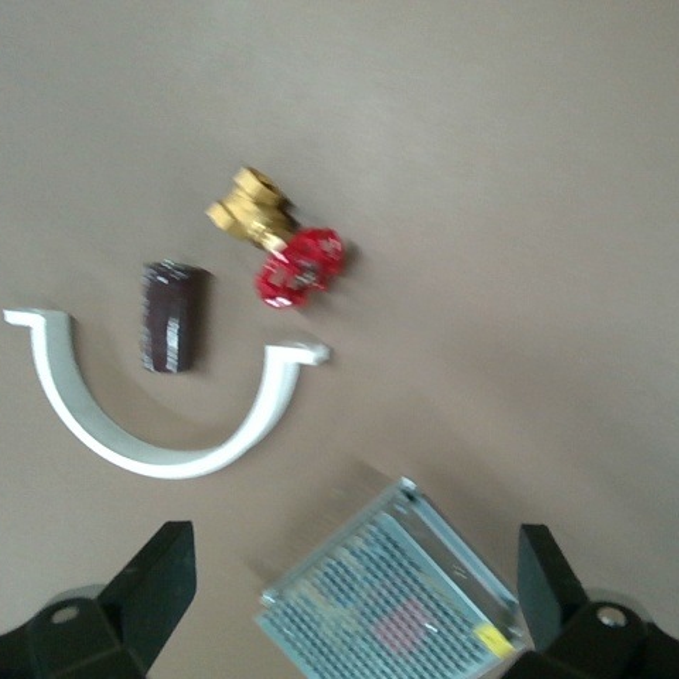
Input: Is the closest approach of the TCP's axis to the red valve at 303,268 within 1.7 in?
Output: No
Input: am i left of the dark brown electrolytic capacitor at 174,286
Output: No
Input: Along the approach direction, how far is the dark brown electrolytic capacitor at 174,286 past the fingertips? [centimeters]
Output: 15.1 cm
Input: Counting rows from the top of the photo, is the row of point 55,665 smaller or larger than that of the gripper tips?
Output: Larger
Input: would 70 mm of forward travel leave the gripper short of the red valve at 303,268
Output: Yes
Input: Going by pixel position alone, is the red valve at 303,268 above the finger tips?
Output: Yes
